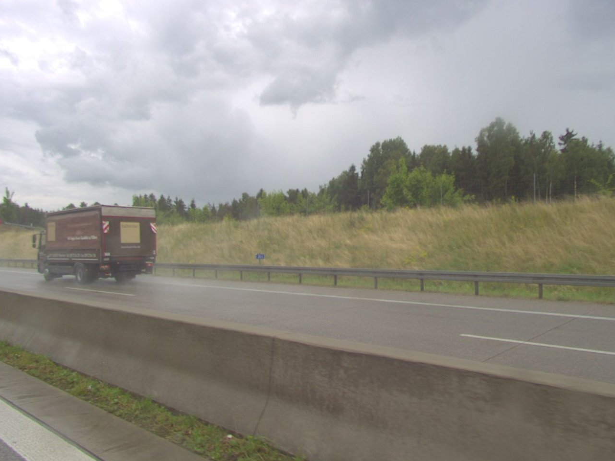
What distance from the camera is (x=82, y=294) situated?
16.6m

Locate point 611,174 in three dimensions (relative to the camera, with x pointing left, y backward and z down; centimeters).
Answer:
(-4778, -7394, -851)

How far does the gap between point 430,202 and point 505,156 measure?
47.8 meters

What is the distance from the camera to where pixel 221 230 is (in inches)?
1449

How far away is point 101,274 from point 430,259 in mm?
14372

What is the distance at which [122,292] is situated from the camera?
17294 mm

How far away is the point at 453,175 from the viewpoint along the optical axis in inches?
1100

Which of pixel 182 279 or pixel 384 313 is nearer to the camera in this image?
pixel 384 313

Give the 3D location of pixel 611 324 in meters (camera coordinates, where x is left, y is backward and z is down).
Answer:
(-5.73, -8.84, 1.73)

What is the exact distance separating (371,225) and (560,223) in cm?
993

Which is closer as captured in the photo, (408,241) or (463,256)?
(463,256)

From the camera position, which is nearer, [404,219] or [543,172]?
[404,219]

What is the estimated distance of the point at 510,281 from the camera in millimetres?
17866

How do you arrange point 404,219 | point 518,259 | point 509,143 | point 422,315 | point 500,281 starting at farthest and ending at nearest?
point 509,143 > point 404,219 > point 518,259 > point 500,281 > point 422,315

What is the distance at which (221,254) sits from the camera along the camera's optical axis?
32.1 meters

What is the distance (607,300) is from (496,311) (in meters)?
4.04

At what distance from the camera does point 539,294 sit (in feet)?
46.1

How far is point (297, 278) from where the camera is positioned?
71.6ft

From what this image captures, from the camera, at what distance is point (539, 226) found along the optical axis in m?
20.5

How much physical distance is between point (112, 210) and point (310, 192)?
18.6 meters

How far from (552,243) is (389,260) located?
274 inches

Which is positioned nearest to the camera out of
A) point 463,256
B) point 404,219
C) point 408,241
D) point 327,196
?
point 463,256

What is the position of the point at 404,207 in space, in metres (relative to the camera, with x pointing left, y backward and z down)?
(-5.57, -27.12, -1.30)
